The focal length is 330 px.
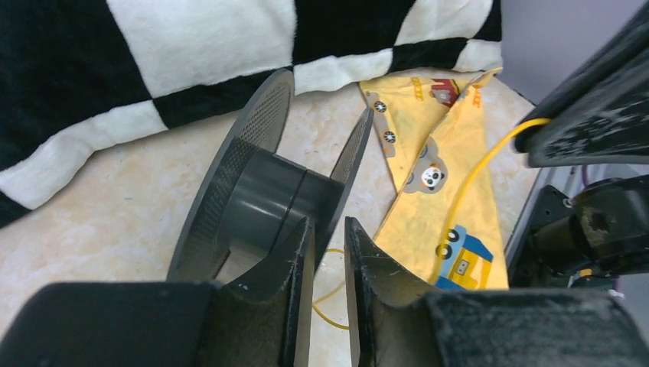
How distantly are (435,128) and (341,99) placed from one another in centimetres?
13.3

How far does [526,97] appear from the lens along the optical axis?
1.935ft

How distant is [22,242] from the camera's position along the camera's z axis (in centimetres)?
29.0

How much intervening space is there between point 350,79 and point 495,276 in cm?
29.1

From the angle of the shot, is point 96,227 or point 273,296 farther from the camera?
point 96,227

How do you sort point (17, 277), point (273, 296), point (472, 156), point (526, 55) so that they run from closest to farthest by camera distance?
point (273, 296), point (17, 277), point (472, 156), point (526, 55)

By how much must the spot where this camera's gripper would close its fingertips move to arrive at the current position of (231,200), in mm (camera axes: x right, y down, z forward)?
(-59, -9, 48)

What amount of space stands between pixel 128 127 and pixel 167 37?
97 mm

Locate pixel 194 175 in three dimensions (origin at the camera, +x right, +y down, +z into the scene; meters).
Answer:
(-0.146, -0.009, 0.356)

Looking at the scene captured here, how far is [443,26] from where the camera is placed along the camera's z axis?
442 millimetres

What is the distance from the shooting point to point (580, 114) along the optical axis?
0.335 feet

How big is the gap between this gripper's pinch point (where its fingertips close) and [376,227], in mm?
242

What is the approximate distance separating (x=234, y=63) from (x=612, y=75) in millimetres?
301

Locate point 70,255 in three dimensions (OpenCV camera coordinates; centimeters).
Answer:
(-23.4, 6.5, 29.4)

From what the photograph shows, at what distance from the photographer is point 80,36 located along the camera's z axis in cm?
24.8

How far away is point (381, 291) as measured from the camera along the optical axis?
0.075 metres

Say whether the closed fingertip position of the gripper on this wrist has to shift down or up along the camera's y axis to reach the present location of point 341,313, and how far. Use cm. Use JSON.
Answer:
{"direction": "down", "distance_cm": 11.1}

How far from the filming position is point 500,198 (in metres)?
0.446

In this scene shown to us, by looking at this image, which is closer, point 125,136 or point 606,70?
point 606,70

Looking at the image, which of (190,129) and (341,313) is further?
(190,129)

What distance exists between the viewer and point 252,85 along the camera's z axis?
1.158 feet

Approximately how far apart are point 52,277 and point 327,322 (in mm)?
249

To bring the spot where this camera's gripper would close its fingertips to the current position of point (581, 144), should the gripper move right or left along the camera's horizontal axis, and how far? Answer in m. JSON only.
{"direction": "right", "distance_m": 0.083}

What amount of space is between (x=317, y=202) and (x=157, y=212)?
208 millimetres

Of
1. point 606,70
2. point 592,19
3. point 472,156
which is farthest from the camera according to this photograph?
point 592,19

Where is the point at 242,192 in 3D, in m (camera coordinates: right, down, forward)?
(-0.053, 0.005, 0.199)

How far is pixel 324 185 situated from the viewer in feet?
0.700
